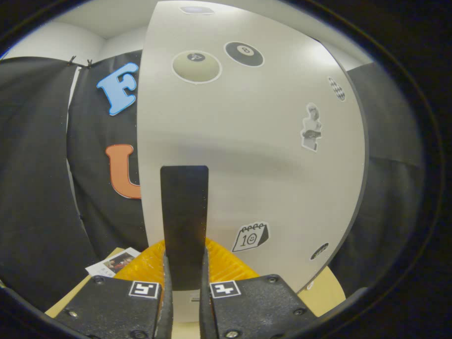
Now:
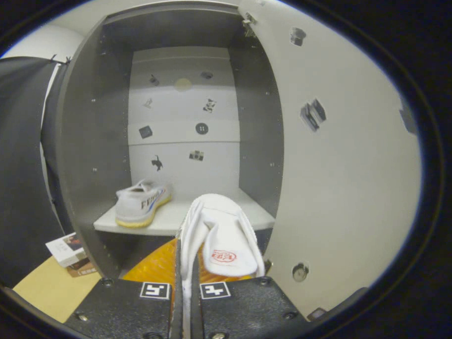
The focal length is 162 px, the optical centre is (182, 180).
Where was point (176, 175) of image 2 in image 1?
hidden
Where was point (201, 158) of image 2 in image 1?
hidden
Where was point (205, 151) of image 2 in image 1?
hidden
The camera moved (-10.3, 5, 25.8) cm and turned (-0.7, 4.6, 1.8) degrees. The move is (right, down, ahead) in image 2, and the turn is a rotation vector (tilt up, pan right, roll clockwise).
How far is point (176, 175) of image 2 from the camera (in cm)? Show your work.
In image 1: hidden, so can't triangulate
Estimated depth: about 51.4 cm
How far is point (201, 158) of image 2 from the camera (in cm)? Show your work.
In image 1: hidden, so can't triangulate
Estimated depth: about 49.8 cm
